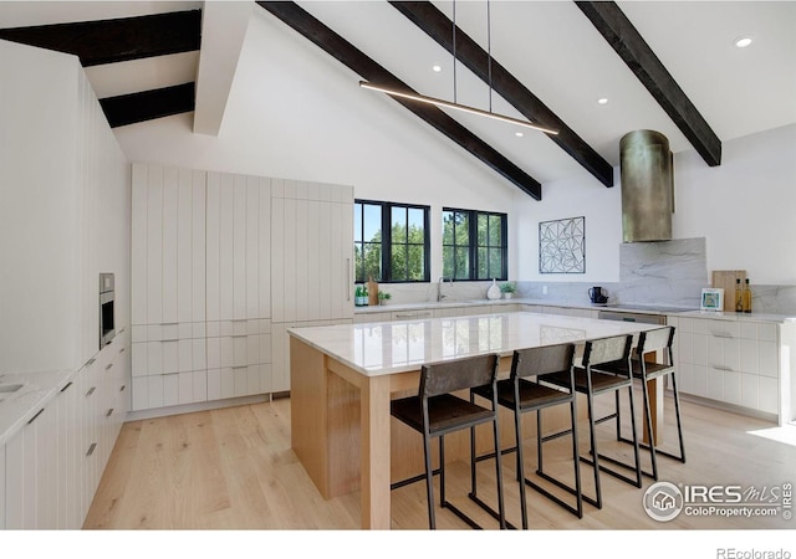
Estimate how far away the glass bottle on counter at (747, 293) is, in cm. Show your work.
Edges: (747, 278), (747, 313)
True size ≈ 34.6 cm
Size in pixels = 313 - 278 = 35 px
Focal length ≈ 410 px
Distance from the camera = focal length · true size / size in pixels = 410 · 34.6 / 35 = 405.3 cm
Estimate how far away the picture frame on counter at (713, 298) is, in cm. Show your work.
Edges: (712, 287), (712, 311)
True size ≈ 24.0 cm
Size in pixels = 311 - 287 = 24 px
Distance from the camera = focal length · true size / size in pixels = 410 · 24.0 / 24 = 410.0 cm
